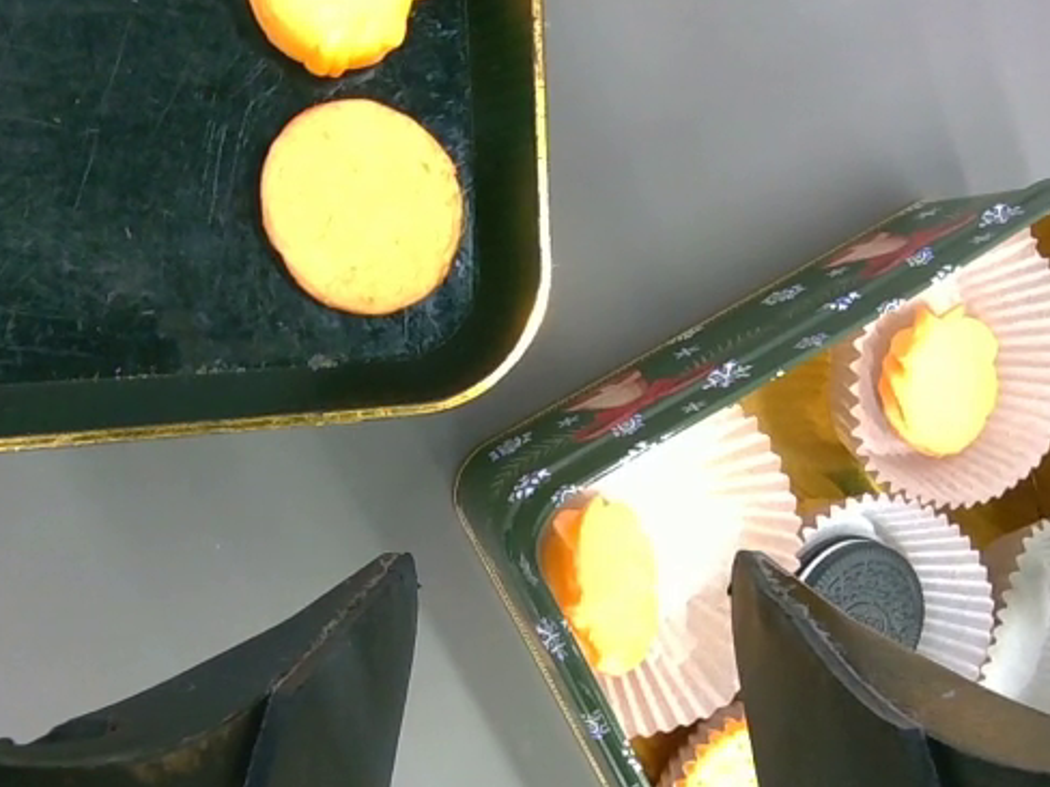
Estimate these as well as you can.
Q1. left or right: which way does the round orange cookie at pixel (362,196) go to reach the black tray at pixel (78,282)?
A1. left

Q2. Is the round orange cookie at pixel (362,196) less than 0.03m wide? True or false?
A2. false

